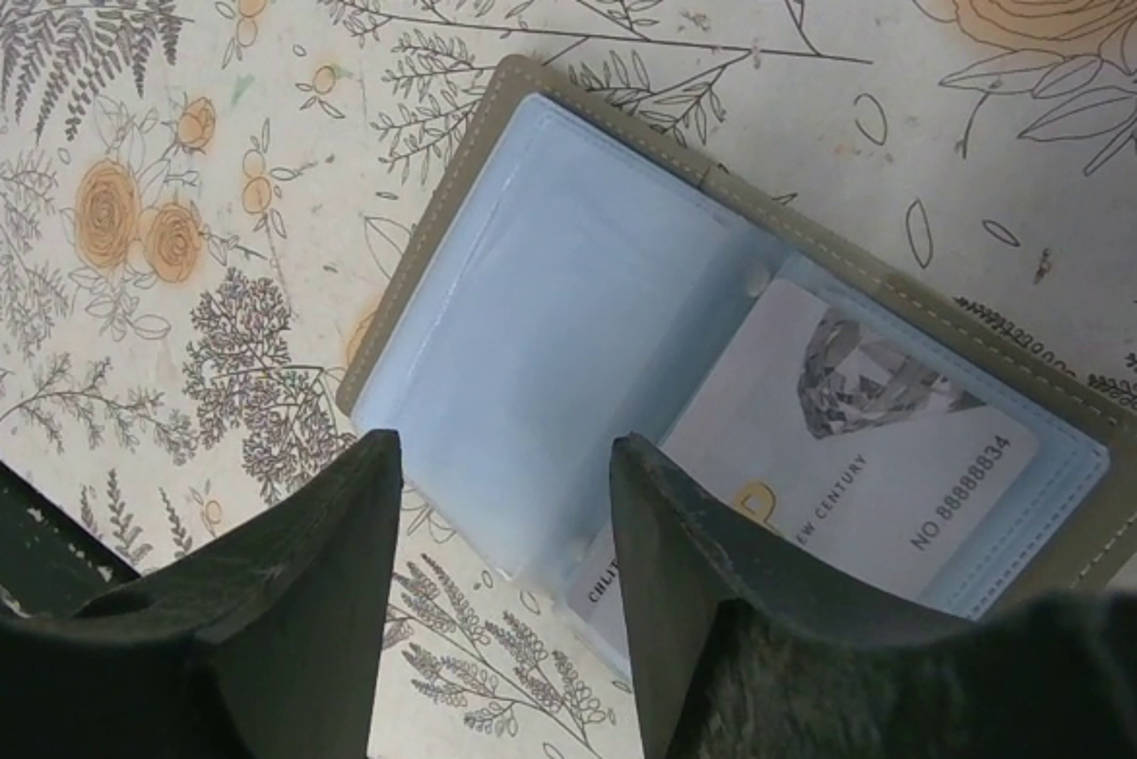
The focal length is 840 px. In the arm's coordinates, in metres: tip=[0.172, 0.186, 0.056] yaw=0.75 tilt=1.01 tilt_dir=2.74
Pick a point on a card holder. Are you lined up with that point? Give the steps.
Card holder: pixel (594, 255)
Spot straight below the gripper: (601, 433)
Gap right in the picture ~ -0.001 m
Gap up in the picture ~ 0.039 m
Picture right, in the arm's axes = (cos(yaw), sin(yaw)) = (cos(0.75), sin(0.75)) = (0.732, 0.682)
Picture up, in the arm's axes = (-sin(yaw), cos(yaw)) = (-0.682, 0.732)
Move = gap right * picture right + gap up * picture up = -0.001 * (0.732, 0.682) + 0.039 * (-0.682, 0.732) = (-0.027, 0.028) m
New position = tip + move = (0.172, 0.186) + (-0.027, 0.028) = (0.145, 0.214) m
Distance to move = sqrt((-0.027)**2 + 0.028**2) = 0.039 m
Lined up (within 0.02 m)? 0.039 >= 0.02, so no
